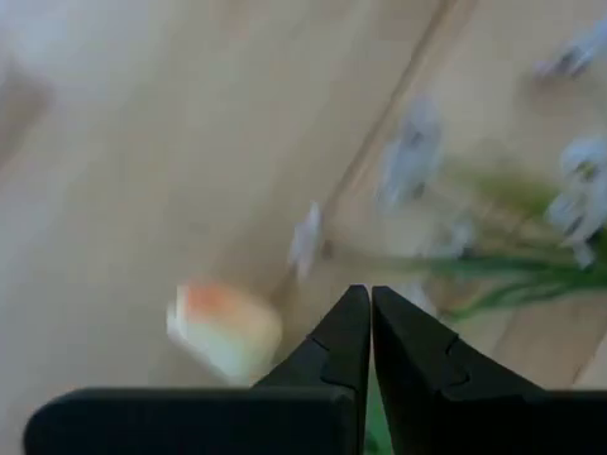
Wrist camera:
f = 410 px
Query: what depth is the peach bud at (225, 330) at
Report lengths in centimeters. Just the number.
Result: 16.0
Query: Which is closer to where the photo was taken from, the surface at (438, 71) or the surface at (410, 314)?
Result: surface at (410, 314)
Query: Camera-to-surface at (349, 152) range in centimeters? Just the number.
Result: 20.0
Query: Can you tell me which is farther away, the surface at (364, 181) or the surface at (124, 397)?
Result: surface at (364, 181)
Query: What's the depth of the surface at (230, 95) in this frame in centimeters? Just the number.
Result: 20.4
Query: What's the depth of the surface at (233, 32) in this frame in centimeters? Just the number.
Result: 20.8
